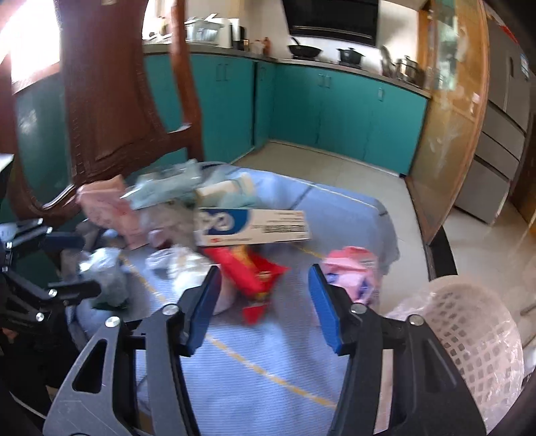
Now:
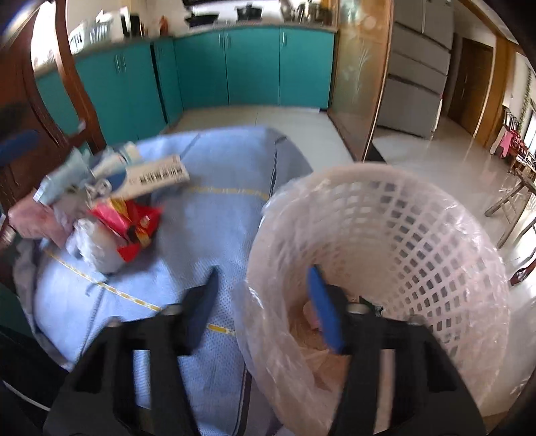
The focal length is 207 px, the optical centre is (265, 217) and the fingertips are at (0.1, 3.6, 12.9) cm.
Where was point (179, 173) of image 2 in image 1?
[304, 233]
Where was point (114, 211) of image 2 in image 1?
[239, 260]
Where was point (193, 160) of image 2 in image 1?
[310, 217]
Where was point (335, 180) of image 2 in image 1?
[440, 293]
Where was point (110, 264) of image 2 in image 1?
[215, 308]
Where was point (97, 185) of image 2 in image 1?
[216, 217]
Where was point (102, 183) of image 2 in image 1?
[220, 216]
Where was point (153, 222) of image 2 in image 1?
[271, 279]
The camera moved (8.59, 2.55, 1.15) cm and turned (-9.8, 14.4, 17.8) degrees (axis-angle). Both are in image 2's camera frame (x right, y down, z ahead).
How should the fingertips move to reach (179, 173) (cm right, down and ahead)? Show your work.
Same point in image 1: (304, 233)
Lens distortion: too large to triangulate
Depth ≈ 23.3 cm
Right of the camera ≈ -10.5 cm
Down from the camera ≈ -5.4 cm
From the fingertips = (right, down, depth) - fingertips = (-10.5, -5.4, 23.3) - (0.1, 3.6, 12.9) = (-10.6, -9.0, 10.4) cm
Would the fingertips close on that exact spot? no
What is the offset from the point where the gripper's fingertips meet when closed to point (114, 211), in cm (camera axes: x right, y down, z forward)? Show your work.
Same point in image 1: (239, 260)
Lens distortion: too large to triangulate
Depth ≈ 14.7 cm
Right of the camera ≈ -13.3 cm
Down from the camera ≈ -0.5 cm
From the fingertips = (right, down, depth) - fingertips = (-13.3, -0.5, 14.7) - (0.1, 3.6, 12.9) = (-13.4, -4.1, 1.8) cm
Would the fingertips close on that exact spot? no
